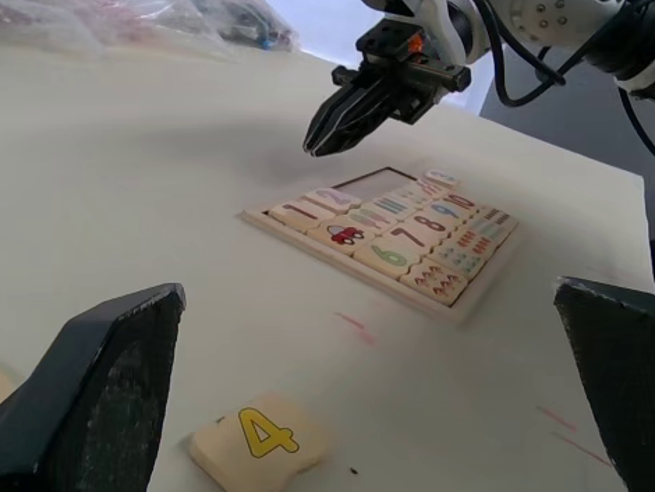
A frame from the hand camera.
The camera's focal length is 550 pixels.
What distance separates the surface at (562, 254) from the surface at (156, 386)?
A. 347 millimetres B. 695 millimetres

A. 347 millimetres

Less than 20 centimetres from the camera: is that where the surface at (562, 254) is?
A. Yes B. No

B. No

